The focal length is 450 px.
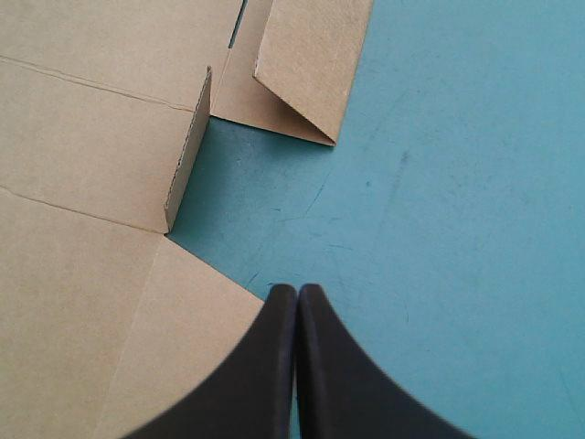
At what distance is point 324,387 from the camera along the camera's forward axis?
7.3 centimetres

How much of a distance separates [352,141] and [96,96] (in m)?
0.202

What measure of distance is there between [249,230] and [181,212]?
2.07 inches

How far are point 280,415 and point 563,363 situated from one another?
336 mm

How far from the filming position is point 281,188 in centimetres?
34.4

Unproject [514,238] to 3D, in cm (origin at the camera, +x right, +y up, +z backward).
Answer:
(16.9, -3.0, -34.5)

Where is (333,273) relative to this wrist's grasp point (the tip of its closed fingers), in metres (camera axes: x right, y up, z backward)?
(0.029, -0.023, -0.208)

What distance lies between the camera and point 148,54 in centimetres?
36.4

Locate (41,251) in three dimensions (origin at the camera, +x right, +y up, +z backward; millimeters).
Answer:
(-177, -38, -323)

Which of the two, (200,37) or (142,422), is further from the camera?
(200,37)

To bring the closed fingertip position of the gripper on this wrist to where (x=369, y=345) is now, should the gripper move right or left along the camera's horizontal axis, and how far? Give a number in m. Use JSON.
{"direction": "right", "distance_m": 0.054}

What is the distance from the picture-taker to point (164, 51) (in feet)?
1.198

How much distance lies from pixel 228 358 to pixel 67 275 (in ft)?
0.916

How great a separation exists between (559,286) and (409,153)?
148 millimetres

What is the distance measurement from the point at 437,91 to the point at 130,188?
254mm

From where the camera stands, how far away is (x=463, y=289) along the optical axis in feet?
1.093

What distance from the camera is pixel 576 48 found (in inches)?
15.26

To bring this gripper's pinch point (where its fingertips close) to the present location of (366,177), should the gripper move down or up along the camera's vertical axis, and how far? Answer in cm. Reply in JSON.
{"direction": "up", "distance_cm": 4.8}

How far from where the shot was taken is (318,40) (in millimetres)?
329

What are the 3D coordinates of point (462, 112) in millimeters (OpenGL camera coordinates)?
(138, 69, -368)

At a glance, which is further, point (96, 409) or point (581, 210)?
point (581, 210)

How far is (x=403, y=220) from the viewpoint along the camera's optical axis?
343 millimetres

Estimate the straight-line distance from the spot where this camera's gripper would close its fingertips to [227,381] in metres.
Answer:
0.050

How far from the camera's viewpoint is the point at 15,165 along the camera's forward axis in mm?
337
